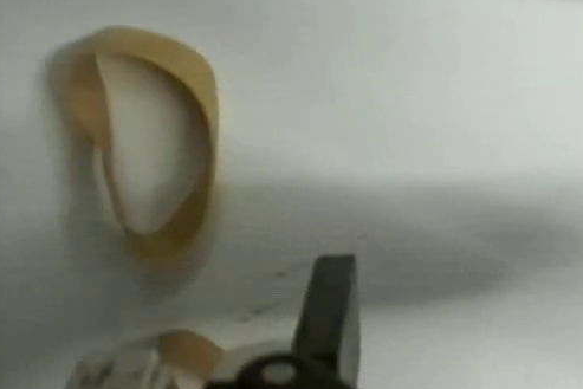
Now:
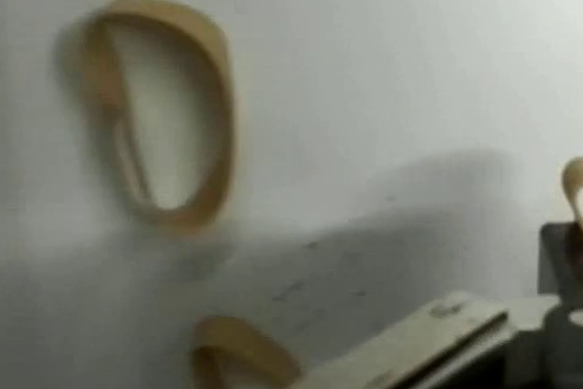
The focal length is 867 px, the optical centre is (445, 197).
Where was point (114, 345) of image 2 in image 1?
[81, 351]
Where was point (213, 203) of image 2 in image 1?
[186, 231]
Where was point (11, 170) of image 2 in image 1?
out of view
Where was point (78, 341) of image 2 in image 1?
[46, 344]
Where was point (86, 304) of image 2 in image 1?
[56, 311]
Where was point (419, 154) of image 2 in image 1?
[398, 200]
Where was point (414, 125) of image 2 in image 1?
[396, 173]
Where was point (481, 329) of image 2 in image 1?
on the gripper
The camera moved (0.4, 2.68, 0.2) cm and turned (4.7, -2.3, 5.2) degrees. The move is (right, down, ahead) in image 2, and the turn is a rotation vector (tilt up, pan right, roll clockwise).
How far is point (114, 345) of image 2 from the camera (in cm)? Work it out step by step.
Same point in image 1: (81, 351)
Lens distortion: small
Corrected for the turn = (81, 351) rotated by (-4.7, 2.3, -5.2) degrees = (133, 454)
Disparity in y = 454 - 345 = 109 px
Pixels from centre = 454 - 197 = 257 px
Depth = (focal length * move down - pixels from centre * move ahead) / disparity = (867 * 2.68 - 257 * 0.2) / 109 = (2323.56 - 51.4) / 109 = 2272.16 / 109 = 20.8 cm
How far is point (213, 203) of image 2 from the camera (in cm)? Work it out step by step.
Same point in image 1: (186, 231)
Lens distortion: small
Corrected for the turn = (186, 231) rotated by (-4.7, 2.3, -5.2) degrees = (229, 324)
Disparity in y = 324 - 203 = 121 px
Pixels from centre = 324 - 197 = 127 px
Depth = (focal length * move down - pixels from centre * move ahead) / disparity = (867 * 2.68 - 127 * 0.2) / 121 = (2323.56 - 25.4) / 121 = 2298.16 / 121 = 19.0 cm
